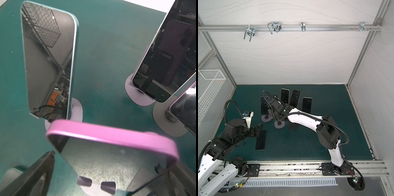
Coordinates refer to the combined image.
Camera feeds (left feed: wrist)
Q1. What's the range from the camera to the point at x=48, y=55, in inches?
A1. 5.6 in

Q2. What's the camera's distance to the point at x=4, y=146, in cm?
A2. 25.1 cm

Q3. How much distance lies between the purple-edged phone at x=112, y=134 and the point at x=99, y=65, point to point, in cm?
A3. 25.5 cm

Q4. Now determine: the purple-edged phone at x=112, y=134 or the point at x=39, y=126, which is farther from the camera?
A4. the point at x=39, y=126

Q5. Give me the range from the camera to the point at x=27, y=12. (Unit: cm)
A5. 12.9 cm

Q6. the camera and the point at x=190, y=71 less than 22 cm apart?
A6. yes

